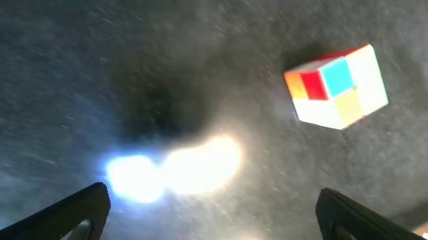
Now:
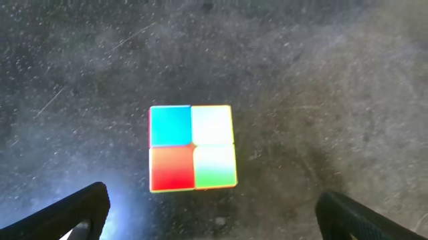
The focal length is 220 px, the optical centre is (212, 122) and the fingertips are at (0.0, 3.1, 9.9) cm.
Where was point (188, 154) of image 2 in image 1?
[354, 93]
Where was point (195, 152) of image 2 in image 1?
[357, 90]
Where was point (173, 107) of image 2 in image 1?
[334, 62]
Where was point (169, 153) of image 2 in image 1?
[342, 99]
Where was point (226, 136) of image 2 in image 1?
[374, 69]
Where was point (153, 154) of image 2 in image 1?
[335, 104]
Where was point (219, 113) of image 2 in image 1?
[366, 52]
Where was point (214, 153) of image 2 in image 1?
[369, 85]
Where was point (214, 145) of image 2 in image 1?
[368, 79]
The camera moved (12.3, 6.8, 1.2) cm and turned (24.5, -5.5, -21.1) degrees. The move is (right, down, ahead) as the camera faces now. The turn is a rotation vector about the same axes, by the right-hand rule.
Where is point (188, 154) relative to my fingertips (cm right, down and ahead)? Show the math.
In image 1: (354, 93)
Lens distortion: small
Corrected for the turn = (354, 93) rotated by (-24.5, 5.5, 21.1) degrees = (384, 257)
Disparity in x = 384 - 188 = 196 px
Pixels from centre = 384 - 212 = 172 px
Depth = (focal length * move right - pixels from centre * move ahead) / disparity = (220 * 12.3 - 172 * 1.2) / 196 = (2706 - 206.4) / 196 = 2499.6 / 196 = 12.8 cm
Right of the camera = (x - centre x) * depth / focal length = (188 - 212) * 12.8 / 220 = -1.4 cm
Down from the camera = (y - centre y) * depth / focal length = (154 - 122) * 12.8 / 220 = 1.9 cm
From the fingertips = (right, down, depth) - fingertips = (-1.4, 1.9, 12.8) - (0.0, 3.1, 9.9) = (-1.4, -1.2, 2.9) cm
Would the fingertips close on that exact spot? no
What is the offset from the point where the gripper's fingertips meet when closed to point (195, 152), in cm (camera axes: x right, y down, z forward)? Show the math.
In image 1: (357, 90)
Lens distortion: small
Corrected for the turn = (357, 90) rotated by (-24.5, 5.5, 21.1) degrees = (388, 255)
Disparity in x = 388 - 195 = 193 px
Pixels from centre = 388 - 212 = 176 px
Depth = (focal length * move right - pixels from centre * move ahead) / disparity = (220 * 12.3 - 176 * 1.2) / 193 = (2706 - 211.2) / 193 = 2494.8 / 193 = 12.9 cm
Right of the camera = (x - centre x) * depth / focal length = (195 - 212) * 12.9 / 220 = -1.0 cm
Down from the camera = (y - centre y) * depth / focal length = (152 - 122) * 12.9 / 220 = 1.8 cm
From the fingertips = (right, down, depth) - fingertips = (-1.0, 1.8, 12.9) - (0.0, 3.1, 9.9) = (-1.0, -1.3, 3.0) cm
Would the fingertips close on that exact spot? no
